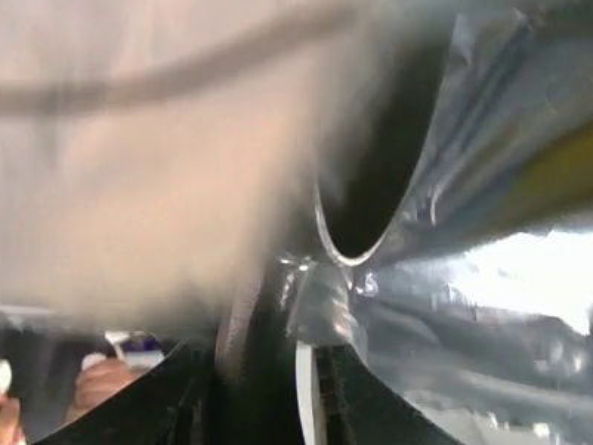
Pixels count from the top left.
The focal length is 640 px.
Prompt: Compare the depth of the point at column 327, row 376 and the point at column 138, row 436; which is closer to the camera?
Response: the point at column 138, row 436

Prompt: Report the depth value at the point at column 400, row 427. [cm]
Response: 8.0 cm

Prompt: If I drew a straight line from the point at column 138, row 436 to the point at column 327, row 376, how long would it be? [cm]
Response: 3.4 cm

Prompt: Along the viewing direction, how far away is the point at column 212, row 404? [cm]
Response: 9.6 cm

